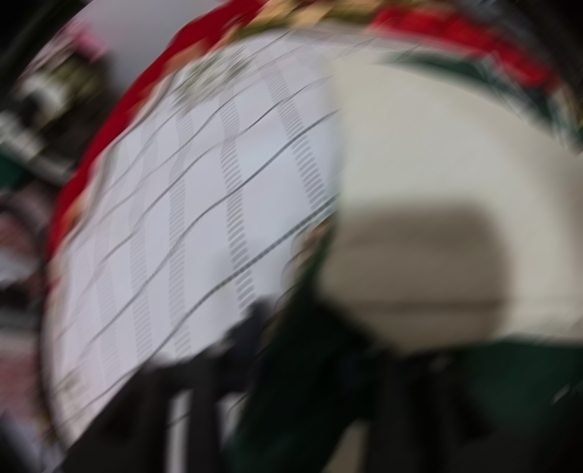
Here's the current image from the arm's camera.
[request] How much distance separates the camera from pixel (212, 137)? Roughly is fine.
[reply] ~18 cm.
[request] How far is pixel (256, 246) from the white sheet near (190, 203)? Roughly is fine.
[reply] ~7 cm.
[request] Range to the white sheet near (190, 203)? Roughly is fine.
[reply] ~16 cm.
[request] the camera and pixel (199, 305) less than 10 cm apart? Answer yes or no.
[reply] No.
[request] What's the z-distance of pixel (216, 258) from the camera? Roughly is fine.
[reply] ~15 cm.
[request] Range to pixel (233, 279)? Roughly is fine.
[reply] ~14 cm.
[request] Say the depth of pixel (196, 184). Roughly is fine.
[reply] ~17 cm.
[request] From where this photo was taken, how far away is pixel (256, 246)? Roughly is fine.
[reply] ~14 cm.
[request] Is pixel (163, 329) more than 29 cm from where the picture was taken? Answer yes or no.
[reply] No.
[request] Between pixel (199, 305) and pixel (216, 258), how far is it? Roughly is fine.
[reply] ~3 cm.
